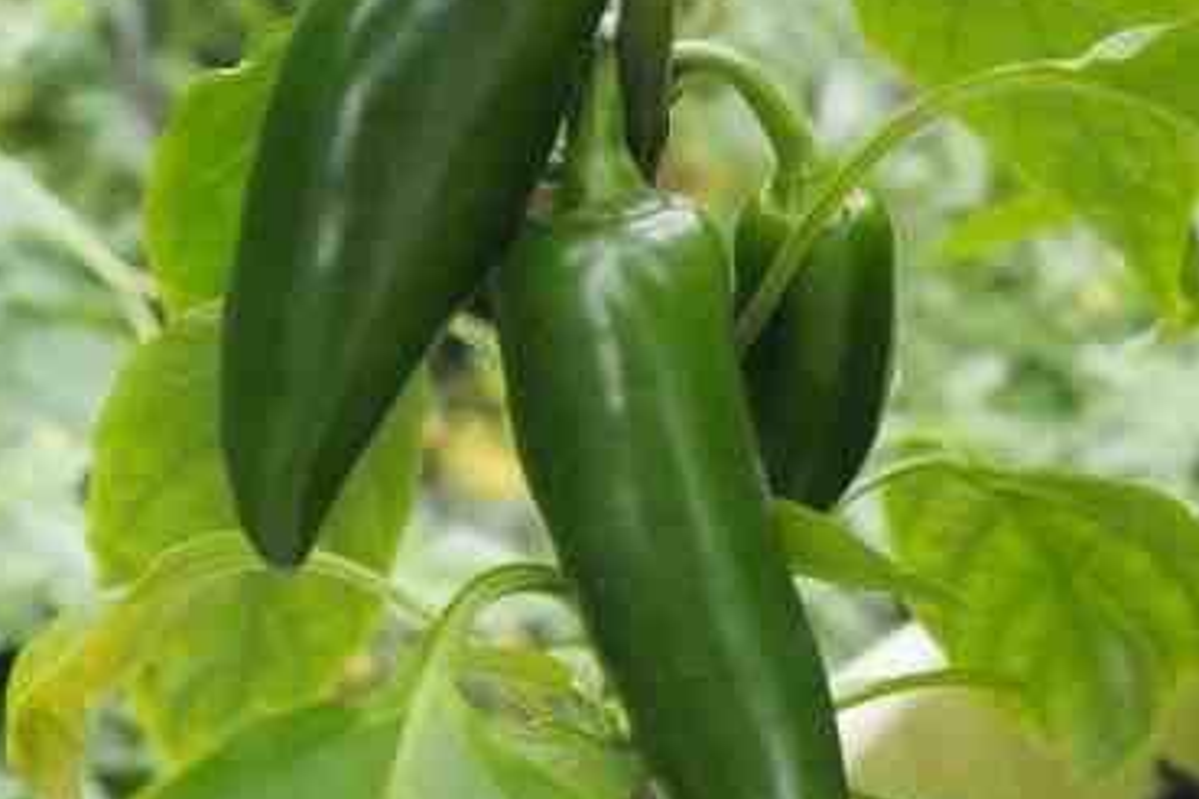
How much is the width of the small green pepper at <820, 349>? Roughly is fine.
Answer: 16 millimetres.
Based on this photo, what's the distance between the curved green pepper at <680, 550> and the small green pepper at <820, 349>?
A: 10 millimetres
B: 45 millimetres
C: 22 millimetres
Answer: B
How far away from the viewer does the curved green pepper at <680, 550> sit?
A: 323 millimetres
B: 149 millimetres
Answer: A
